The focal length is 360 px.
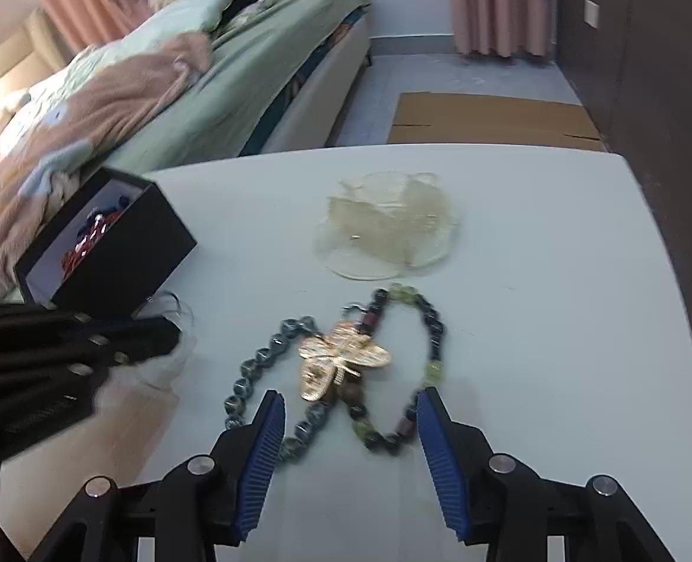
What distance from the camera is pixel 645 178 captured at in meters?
0.63

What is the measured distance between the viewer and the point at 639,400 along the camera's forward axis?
11.6cm

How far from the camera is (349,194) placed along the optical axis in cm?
19.9

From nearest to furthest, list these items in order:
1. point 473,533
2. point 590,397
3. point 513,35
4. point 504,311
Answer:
point 473,533 → point 590,397 → point 504,311 → point 513,35

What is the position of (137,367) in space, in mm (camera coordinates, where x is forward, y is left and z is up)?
(190, 127, -51)

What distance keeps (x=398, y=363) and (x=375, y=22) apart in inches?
67.79

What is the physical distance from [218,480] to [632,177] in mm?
286

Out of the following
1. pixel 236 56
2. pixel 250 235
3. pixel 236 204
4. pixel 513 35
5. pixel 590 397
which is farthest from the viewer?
pixel 513 35

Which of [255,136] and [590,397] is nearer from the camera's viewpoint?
[590,397]

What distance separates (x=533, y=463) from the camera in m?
0.12

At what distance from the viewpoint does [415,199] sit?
18.0cm

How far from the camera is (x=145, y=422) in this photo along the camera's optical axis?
0.17m

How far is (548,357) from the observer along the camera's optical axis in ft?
0.47

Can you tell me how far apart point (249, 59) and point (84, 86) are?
302mm

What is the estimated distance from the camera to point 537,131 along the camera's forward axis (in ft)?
3.07

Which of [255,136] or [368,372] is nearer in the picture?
[368,372]

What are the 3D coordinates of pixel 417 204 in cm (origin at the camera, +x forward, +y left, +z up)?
(18.1, -3.6, 3.9)

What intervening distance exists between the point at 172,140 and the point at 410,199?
14.28 inches

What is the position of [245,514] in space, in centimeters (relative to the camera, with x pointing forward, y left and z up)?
(6.5, 2.2, -5.1)

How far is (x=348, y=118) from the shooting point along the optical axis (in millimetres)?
1163

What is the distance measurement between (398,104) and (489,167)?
3.575 feet

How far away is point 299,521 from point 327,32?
109.2 cm

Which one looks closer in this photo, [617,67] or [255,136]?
[255,136]
